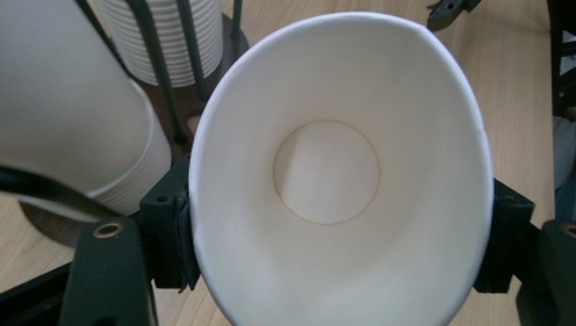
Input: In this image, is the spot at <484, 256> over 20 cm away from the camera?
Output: no
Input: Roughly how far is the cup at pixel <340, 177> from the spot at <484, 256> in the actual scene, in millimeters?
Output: 64 mm
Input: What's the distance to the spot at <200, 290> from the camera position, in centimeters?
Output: 18.0 cm
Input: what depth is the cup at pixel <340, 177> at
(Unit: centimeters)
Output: 12.6 cm
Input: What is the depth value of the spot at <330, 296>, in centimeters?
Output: 8.3 cm
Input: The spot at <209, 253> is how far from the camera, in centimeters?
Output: 7.2 cm
